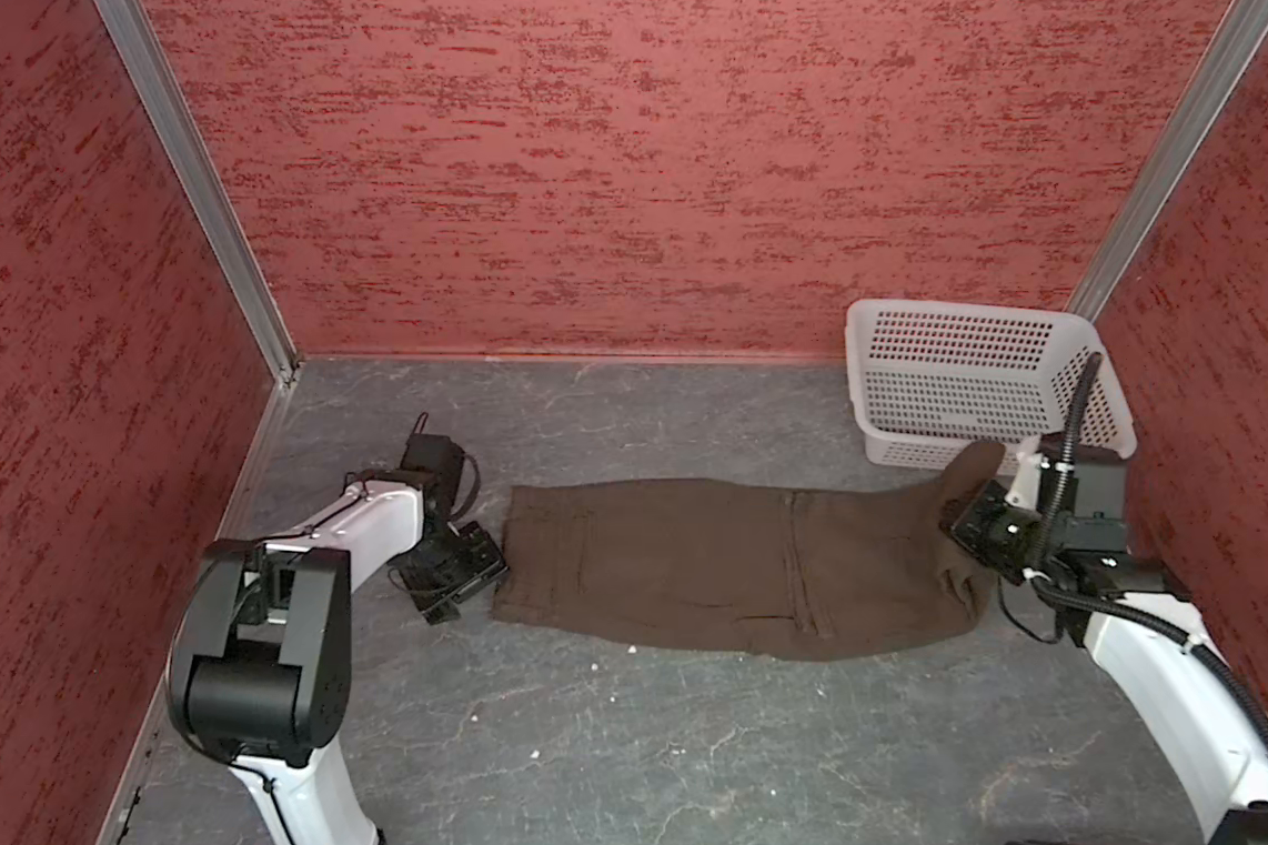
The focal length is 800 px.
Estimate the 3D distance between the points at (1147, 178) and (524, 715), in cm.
100.1
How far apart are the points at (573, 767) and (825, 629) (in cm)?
32.0
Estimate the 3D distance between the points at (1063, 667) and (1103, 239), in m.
0.582
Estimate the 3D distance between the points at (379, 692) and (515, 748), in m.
0.173
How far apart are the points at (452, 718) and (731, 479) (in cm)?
47.5
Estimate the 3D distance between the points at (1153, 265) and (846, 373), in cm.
41.4
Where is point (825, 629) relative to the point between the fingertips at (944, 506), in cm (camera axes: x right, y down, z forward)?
-11.7, 14.4, 5.0
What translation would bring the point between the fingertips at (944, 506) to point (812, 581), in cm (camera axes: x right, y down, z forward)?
-11.7, 10.1, 11.7
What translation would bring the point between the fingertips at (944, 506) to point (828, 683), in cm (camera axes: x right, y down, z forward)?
-11.3, 20.6, 4.9
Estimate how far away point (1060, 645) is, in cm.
94.9
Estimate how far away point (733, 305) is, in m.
1.188
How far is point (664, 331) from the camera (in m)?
1.230
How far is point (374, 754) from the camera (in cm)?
86.1
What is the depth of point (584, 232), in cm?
108.5
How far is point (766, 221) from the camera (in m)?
1.071
